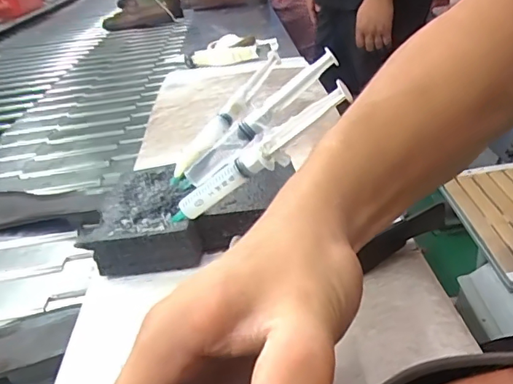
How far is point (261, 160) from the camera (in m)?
0.34
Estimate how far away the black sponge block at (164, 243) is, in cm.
40.6
